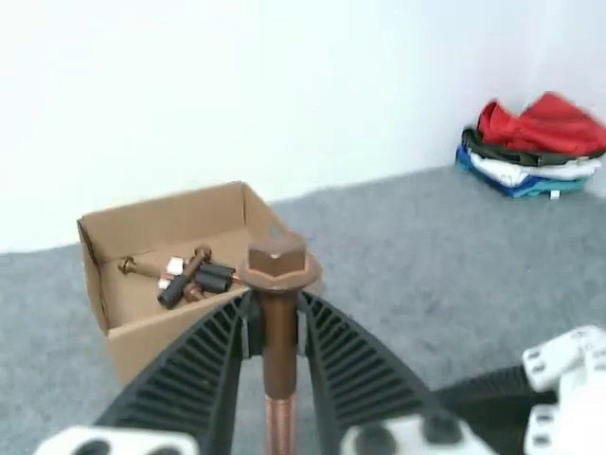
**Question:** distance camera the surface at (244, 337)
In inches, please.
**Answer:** 4.4 in

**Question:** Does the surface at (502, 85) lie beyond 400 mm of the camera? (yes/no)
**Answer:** yes

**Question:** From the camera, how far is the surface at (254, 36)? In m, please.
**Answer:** 0.499 m

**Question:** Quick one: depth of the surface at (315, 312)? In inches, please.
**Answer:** 4.6 in

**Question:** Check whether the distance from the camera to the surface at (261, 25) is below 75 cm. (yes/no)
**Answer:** yes

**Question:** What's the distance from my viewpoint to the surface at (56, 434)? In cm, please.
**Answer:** 31.9 cm

